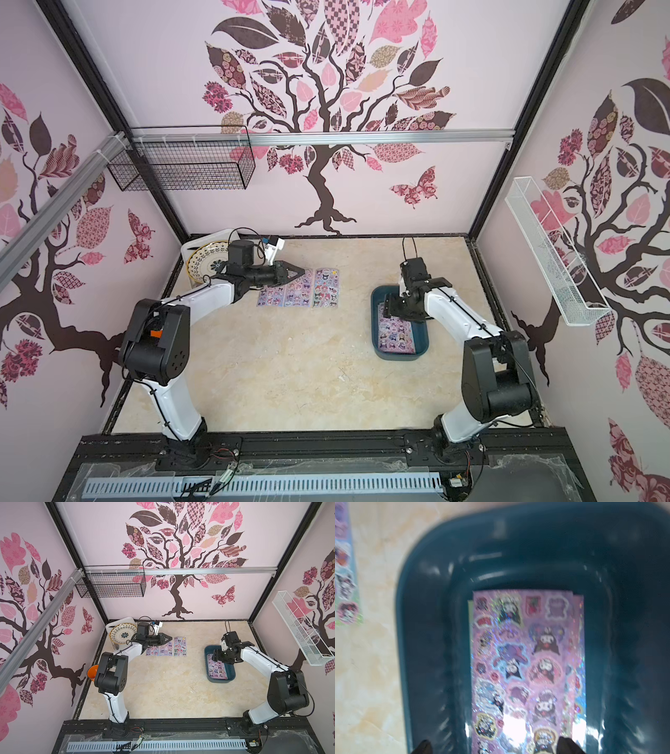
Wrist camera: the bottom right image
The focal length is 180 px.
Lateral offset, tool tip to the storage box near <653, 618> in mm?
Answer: right 87 mm
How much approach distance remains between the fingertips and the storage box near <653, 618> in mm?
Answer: approximately 32 mm
